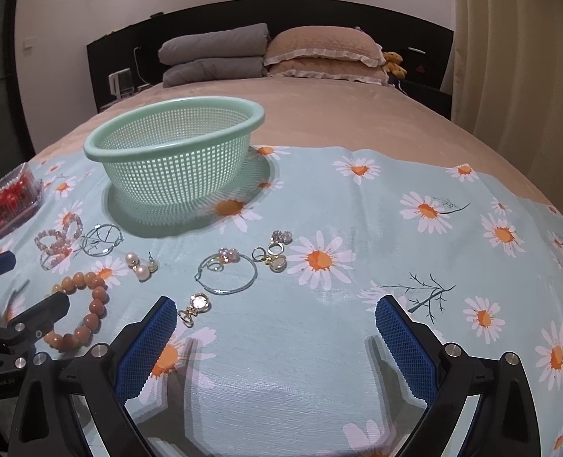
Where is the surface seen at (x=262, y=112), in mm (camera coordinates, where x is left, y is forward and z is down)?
(19, 238, -121)

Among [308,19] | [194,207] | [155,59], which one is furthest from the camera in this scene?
[155,59]

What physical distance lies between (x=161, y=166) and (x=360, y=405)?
8.37 inches

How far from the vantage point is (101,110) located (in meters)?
1.291

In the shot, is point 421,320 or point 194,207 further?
point 194,207

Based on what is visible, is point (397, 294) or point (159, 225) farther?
point (159, 225)

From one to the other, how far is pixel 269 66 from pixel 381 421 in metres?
1.482

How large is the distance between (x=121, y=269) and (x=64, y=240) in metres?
0.103

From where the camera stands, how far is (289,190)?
0.831 feet

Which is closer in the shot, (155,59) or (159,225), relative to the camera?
(159,225)

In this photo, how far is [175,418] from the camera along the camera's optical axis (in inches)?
3.57

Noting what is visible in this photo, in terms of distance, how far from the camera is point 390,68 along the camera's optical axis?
1.260m

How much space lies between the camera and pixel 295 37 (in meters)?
1.077

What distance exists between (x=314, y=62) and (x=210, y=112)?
1.138m

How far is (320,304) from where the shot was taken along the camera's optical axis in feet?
0.503

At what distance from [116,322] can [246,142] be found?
197 mm

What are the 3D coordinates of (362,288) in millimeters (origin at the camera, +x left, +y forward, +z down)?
(-57, 162, 41)

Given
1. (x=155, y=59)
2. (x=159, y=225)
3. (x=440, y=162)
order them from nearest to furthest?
(x=159, y=225)
(x=440, y=162)
(x=155, y=59)

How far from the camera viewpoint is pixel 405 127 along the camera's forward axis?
457mm

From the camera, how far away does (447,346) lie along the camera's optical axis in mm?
64

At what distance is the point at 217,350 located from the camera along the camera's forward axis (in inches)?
4.90

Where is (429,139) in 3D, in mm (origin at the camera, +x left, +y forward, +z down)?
(-299, 411, -178)

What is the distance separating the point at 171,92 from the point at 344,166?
0.947 meters
